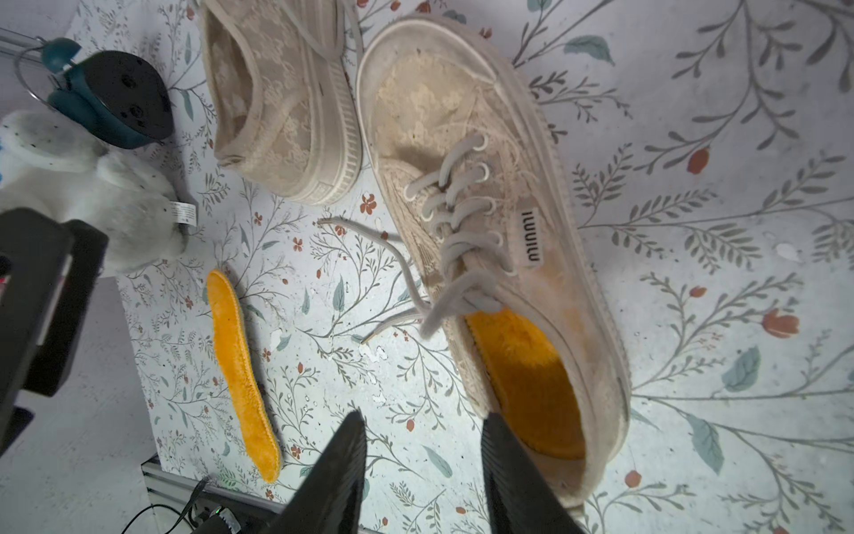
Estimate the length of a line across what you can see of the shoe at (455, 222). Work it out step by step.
Actual size ~ 22.2 cm
Endpoints: (373, 40), (582, 503)
Size in the image = sqrt((582 - 373)**2 + (503 - 40)**2) = 508 px
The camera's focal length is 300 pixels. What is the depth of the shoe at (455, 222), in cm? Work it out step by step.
Distance = focal length * actual size / size in the image = 300 * 22.2 / 508 = 13.1 cm
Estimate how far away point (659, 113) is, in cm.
15.1
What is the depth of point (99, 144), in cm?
31.3
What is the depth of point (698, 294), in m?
0.153
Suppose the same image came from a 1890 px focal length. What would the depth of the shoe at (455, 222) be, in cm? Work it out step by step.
Distance = focal length * actual size / size in the image = 1890 * 22.2 / 508 = 82.6 cm
